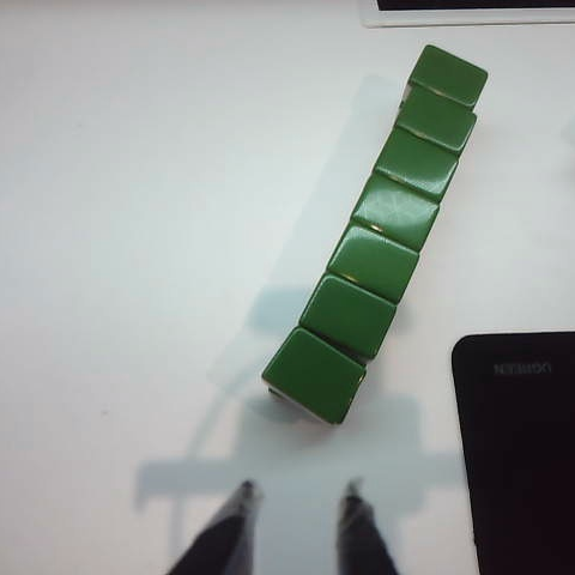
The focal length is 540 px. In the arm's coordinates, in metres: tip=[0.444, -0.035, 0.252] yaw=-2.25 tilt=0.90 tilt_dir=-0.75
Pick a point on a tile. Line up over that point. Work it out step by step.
Tile: at (307, 371)
Where the gripper would land: (291, 510)
Gap right in the image: about 0.003 m
Gap up in the image: about 0.064 m
Image right, in the arm's axes = (cos(yaw), sin(yaw)) = (cos(-2.25), sin(-2.25)) = (-0.628, -0.778)
Image up, in the arm's axes = (-sin(yaw), cos(yaw)) = (0.778, -0.628)
Move = gap right * image right + gap up * image up = 0.003 * (-0.628, -0.778) + 0.064 * (0.778, -0.628) = (0.048, -0.043) m
New position = tip + move = (0.444, -0.035) + (0.048, -0.043) = (0.492, -0.078) m
Length of the move = sqrt(0.048^2 + (-0.043)^2) = 0.064 m
Lined up to begin with (within 0.02 m)? 0.064 >= 0.02, so no
